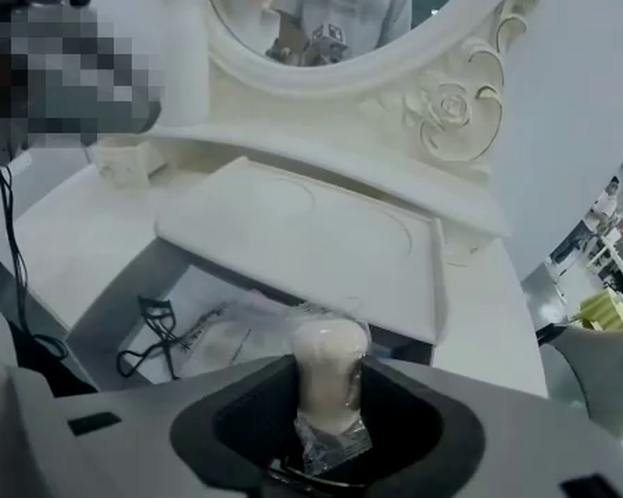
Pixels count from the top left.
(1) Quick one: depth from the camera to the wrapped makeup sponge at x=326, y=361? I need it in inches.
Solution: 3.8 in
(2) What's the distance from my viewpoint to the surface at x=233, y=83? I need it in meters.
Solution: 0.313 m
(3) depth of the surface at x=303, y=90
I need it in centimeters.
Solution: 29.2 cm
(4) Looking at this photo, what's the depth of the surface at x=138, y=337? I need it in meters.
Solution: 0.153 m
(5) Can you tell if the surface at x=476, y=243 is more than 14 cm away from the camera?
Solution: yes
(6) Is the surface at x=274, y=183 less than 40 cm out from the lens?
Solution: yes
